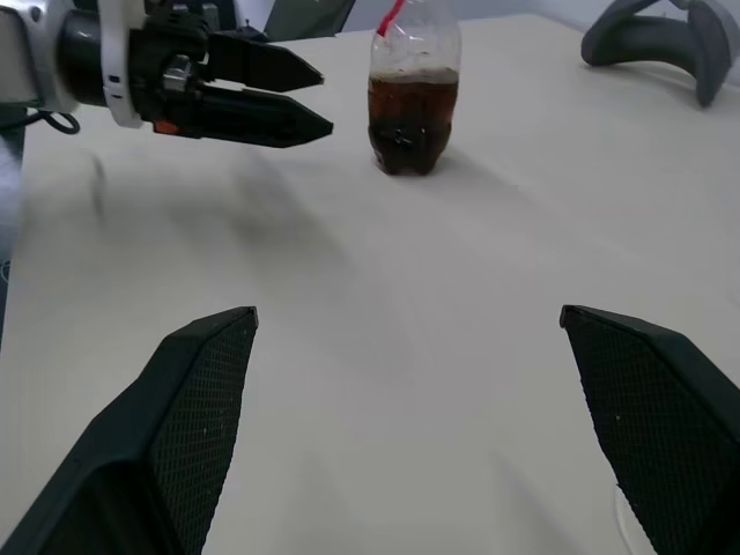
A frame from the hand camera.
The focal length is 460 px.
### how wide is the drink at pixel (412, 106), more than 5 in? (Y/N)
N

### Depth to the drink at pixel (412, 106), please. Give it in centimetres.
about 33.8 cm

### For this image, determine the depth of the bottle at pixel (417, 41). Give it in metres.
about 0.319 m

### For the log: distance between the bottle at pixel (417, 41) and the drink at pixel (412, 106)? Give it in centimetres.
about 4.4 cm

